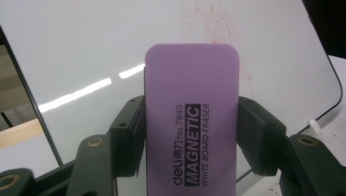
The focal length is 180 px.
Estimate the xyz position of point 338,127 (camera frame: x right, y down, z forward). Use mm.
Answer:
(258, 47, 272)

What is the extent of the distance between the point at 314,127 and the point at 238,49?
152 millimetres

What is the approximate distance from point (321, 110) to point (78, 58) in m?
0.327

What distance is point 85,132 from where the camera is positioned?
15.6 centimetres

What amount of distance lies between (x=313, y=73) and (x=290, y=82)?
0.057m

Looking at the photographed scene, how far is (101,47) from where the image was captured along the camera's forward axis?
174mm

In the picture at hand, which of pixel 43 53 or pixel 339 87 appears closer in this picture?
pixel 43 53

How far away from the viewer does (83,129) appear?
156mm

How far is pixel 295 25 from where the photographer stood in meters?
0.273

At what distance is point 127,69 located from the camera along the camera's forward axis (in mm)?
178

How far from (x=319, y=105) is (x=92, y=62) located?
31.1cm

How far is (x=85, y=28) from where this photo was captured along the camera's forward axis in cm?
17.3

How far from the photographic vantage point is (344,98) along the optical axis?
32.1 centimetres

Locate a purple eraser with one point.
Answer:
[190, 118]

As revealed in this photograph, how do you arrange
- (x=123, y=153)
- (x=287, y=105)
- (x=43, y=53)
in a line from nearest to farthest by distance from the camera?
(x=123, y=153)
(x=43, y=53)
(x=287, y=105)

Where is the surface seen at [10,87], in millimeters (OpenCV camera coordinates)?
(-976, -59, 1055)

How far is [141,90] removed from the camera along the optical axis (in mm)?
178

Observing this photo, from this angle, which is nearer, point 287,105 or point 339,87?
point 287,105
